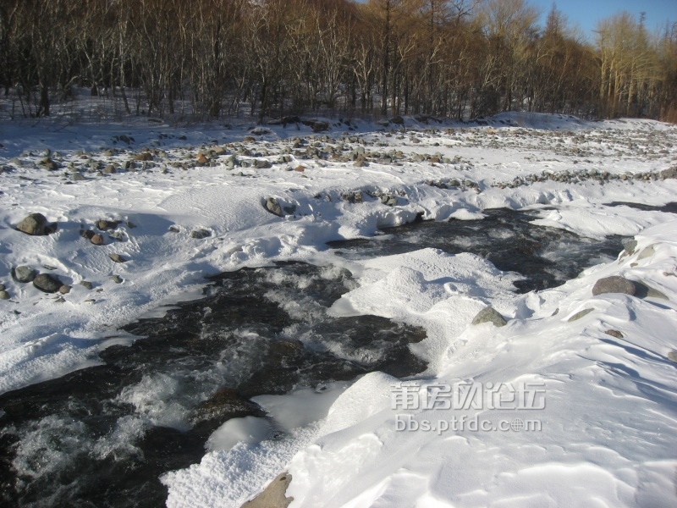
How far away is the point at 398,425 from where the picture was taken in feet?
7.93

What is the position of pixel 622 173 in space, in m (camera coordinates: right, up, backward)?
(5.92, 1.69, -10.89)

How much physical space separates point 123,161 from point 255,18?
8557mm

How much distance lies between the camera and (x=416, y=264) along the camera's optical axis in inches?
213

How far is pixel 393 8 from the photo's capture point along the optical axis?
20.4m

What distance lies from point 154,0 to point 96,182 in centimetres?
813

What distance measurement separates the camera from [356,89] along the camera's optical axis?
66.6 ft

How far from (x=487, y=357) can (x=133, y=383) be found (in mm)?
2310

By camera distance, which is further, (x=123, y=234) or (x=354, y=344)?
(x=123, y=234)

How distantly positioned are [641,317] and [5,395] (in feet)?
13.2

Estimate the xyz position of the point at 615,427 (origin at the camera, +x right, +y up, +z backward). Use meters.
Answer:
(1.03, -0.64, -1.94)

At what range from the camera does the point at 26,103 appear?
10.4 metres

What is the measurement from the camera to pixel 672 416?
2.02 metres

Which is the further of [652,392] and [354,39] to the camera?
[354,39]

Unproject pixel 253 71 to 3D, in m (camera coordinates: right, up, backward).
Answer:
(-2.21, 4.74, -13.57)

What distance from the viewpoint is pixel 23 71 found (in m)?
10.2

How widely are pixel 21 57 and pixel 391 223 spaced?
788cm

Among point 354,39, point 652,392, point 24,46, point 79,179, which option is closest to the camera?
point 652,392

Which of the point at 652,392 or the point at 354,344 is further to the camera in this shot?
the point at 354,344

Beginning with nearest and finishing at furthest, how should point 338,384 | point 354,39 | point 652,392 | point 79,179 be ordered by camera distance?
point 652,392 < point 338,384 < point 79,179 < point 354,39

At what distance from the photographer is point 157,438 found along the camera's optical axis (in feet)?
9.64

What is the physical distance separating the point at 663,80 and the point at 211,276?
123 ft

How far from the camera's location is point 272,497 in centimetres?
228
